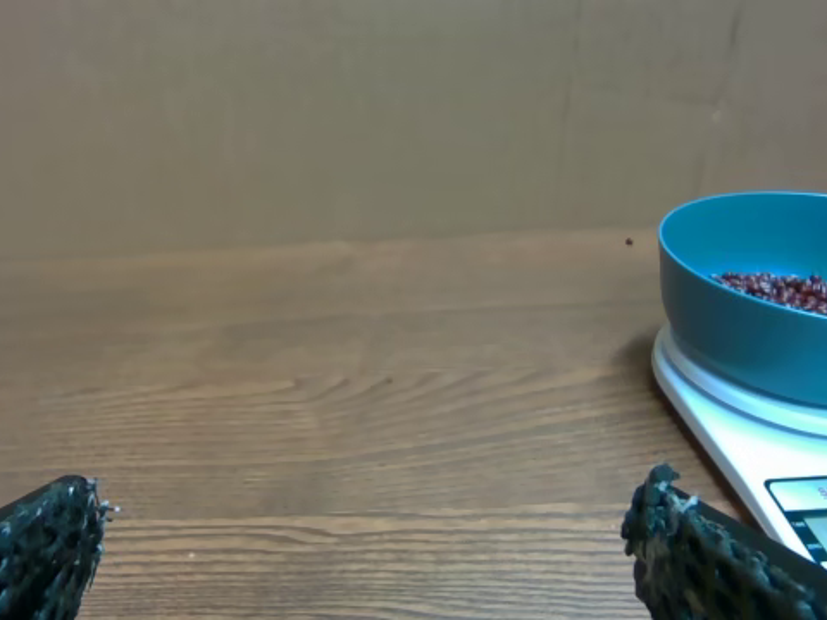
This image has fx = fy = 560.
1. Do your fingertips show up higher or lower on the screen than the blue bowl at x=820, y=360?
lower
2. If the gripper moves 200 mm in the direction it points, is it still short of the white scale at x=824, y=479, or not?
no
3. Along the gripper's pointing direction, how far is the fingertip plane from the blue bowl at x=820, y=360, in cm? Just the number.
15
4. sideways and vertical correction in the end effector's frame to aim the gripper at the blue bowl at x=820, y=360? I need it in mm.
209 to the right; 62 down
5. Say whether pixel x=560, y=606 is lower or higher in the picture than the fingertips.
lower
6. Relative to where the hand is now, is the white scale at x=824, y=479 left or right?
right
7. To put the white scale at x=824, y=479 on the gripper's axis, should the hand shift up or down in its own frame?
down
